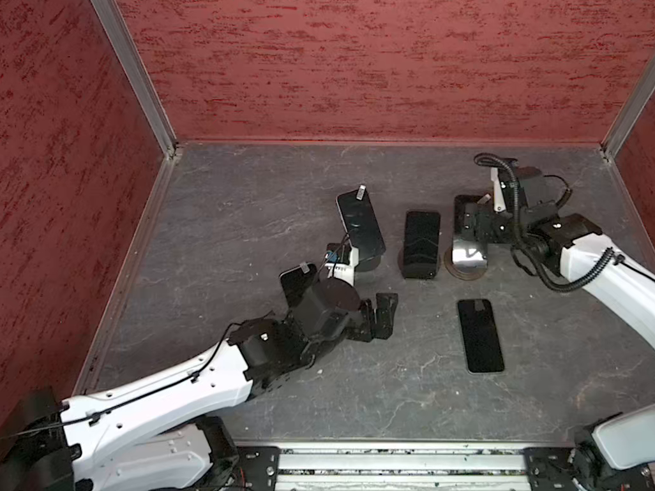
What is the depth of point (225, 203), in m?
1.11
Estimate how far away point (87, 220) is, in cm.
91.5
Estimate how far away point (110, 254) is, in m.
1.00
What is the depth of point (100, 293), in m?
0.97
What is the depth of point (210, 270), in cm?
99.7
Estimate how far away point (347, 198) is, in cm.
96.2
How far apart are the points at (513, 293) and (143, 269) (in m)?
0.80
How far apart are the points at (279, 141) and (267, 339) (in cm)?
76.5
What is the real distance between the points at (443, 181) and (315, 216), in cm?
33.2
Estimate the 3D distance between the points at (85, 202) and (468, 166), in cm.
86.7
